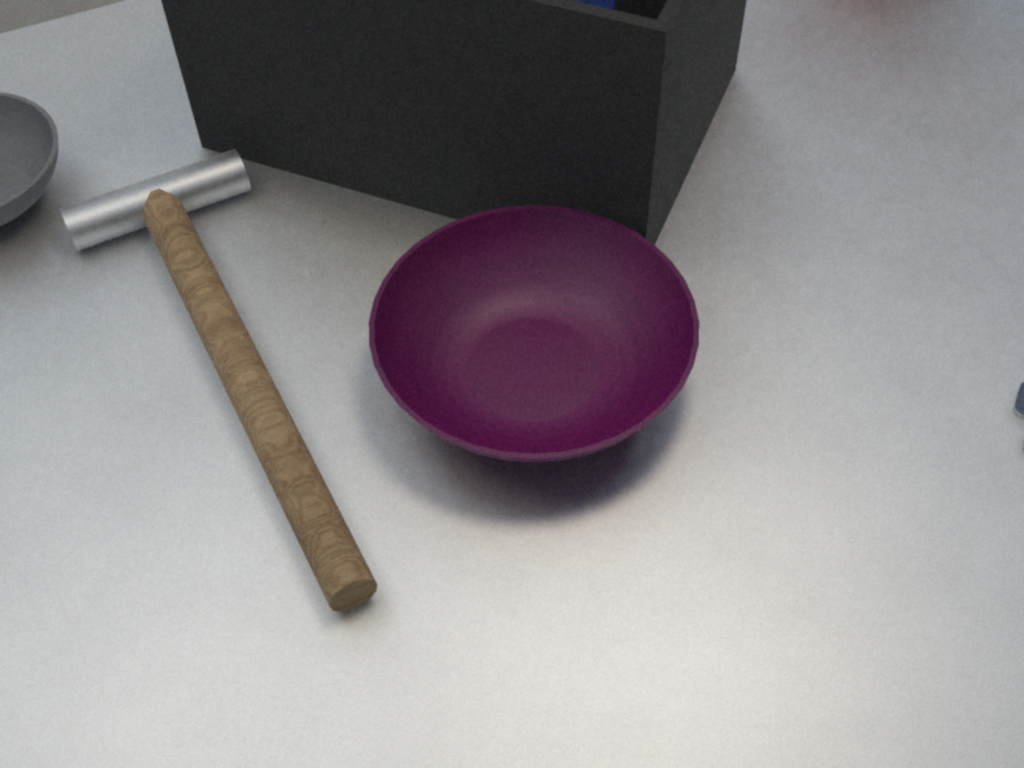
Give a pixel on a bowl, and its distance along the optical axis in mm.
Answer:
[533,332], 702 mm

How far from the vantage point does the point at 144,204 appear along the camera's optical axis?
74.4 centimetres

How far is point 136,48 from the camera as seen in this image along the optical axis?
87.0 cm

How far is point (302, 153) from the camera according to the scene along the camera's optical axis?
2.534 feet

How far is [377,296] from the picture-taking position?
0.67 m

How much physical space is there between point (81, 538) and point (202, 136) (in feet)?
0.95

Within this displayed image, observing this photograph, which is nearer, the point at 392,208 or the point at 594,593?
the point at 594,593

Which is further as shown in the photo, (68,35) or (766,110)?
(68,35)

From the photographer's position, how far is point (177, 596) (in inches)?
23.96

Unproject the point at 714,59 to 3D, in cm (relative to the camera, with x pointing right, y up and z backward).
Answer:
(12.3, 19.6, -75.3)

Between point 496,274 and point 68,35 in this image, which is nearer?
point 496,274

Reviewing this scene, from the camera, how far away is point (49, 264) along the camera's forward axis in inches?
29.34

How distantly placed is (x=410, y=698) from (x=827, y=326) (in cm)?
31.7

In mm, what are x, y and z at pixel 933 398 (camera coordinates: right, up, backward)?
(229, -8, -675)

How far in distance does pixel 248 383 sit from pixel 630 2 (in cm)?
37.7

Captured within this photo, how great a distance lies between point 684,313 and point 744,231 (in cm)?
11.6

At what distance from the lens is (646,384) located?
66.4 centimetres

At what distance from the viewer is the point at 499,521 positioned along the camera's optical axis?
0.63 m
